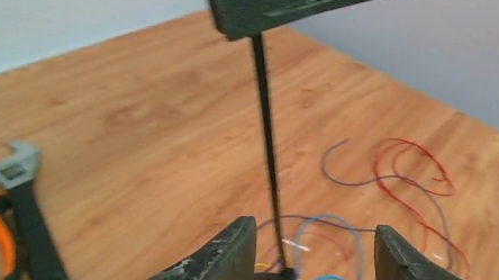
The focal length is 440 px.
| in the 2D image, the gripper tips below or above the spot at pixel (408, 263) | above |
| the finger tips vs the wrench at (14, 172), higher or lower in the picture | lower |
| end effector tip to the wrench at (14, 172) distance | 369mm |
